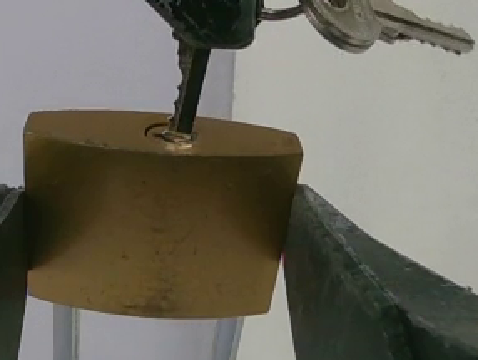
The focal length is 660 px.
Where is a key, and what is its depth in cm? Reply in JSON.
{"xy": [353, 17], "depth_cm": 12.1}
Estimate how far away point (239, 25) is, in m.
0.121
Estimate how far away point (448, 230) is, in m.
0.454
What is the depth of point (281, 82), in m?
0.668
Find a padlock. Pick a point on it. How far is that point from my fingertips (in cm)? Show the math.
Where the fingertips would meet: at (159, 200), depth ≈ 14.9 cm
Padlock: at (149, 223), depth ≈ 13.1 cm
Forward = object depth - fingertip depth = 13.1 - 14.9 = -1.8 cm
Right of the fingertips ≈ -0.2 cm
Down from the fingertips ≈ 0.2 cm
Total distance = √(forward² + right² + down²) = √((-1.8)² + (-0.2)² + 0.2²) = 1.8 cm
